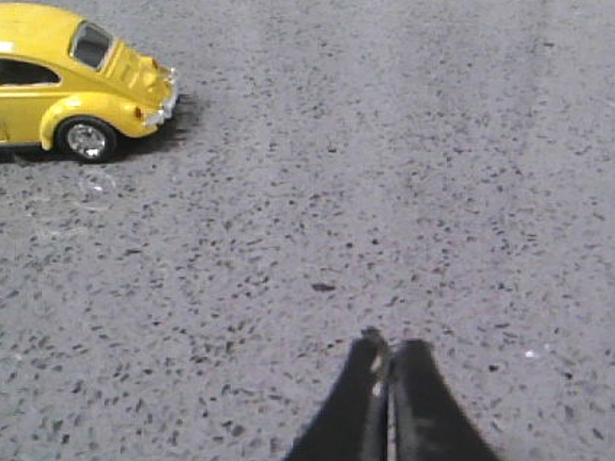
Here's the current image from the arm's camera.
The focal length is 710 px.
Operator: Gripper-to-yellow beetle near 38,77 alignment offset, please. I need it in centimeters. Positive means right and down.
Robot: [-10.8, -2.7]
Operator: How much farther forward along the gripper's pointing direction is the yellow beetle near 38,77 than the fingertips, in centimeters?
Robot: 12.5
